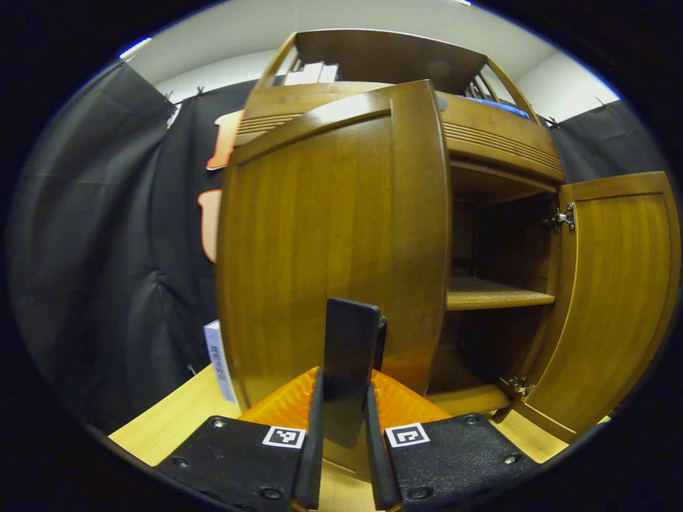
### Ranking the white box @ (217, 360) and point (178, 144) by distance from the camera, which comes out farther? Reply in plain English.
Seen from the camera, of the white box @ (217, 360) and point (178, 144) the further one is point (178, 144).

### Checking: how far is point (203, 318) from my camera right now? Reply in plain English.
Point (203, 318) appears at a camera distance of 82.8 centimetres.

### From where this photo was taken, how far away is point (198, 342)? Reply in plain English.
From the viewpoint of this photo, point (198, 342) is 83.0 centimetres away.

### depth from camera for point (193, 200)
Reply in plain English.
Relative to the camera, point (193, 200) sits at a depth of 74.0 centimetres.

